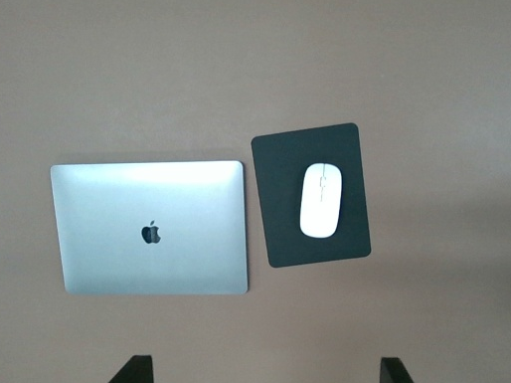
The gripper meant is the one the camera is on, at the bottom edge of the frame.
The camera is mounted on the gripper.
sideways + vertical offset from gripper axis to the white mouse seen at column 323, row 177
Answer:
The gripper should go 5.9 cm to the right and 10.5 cm up.
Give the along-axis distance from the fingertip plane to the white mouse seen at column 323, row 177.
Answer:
Roughly 41.7 cm.
